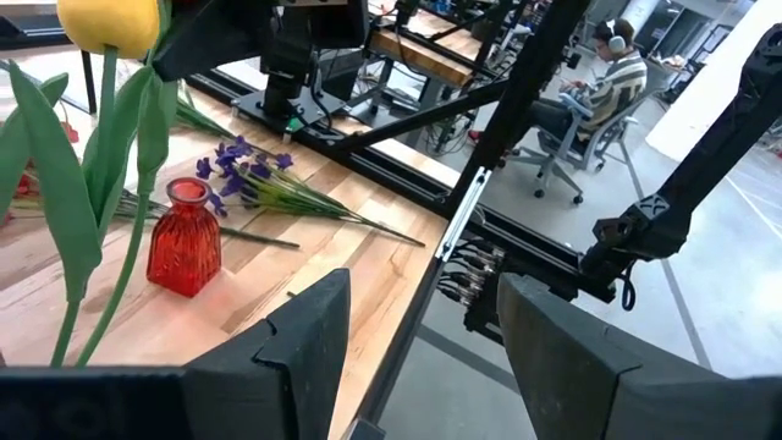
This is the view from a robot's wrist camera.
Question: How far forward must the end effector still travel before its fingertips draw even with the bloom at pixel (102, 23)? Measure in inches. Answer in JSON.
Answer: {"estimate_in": 3.0}

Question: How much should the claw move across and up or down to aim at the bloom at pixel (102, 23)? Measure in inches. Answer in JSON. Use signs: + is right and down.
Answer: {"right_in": -4.9, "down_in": -3.0}

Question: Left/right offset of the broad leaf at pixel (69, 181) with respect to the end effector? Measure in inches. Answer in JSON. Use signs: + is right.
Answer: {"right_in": -6.1}

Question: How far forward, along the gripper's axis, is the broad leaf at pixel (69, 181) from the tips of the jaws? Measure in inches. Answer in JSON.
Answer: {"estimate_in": 2.9}

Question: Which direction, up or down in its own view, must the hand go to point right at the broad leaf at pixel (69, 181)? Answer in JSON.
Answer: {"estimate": "up"}

